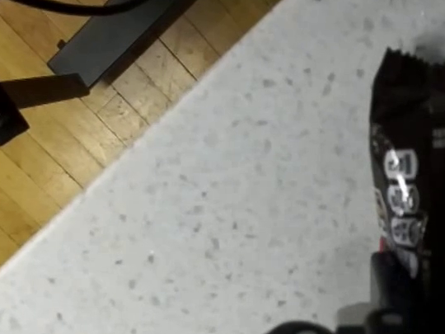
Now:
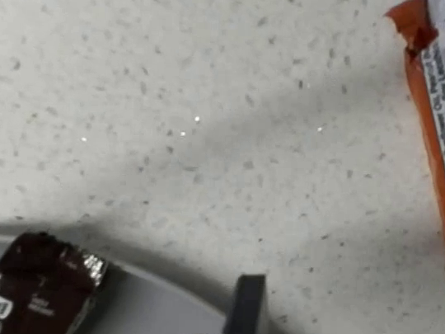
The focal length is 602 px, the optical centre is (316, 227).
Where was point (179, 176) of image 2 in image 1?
out of view
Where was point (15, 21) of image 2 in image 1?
hidden
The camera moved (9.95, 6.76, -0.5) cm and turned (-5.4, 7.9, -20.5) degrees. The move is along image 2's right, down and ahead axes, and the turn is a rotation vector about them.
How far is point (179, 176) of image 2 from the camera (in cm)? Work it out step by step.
In image 1: out of view, so can't triangulate
Depth ≈ 21.1 cm
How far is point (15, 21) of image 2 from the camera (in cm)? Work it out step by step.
In image 1: hidden, so can't triangulate
Depth ≈ 19.2 cm
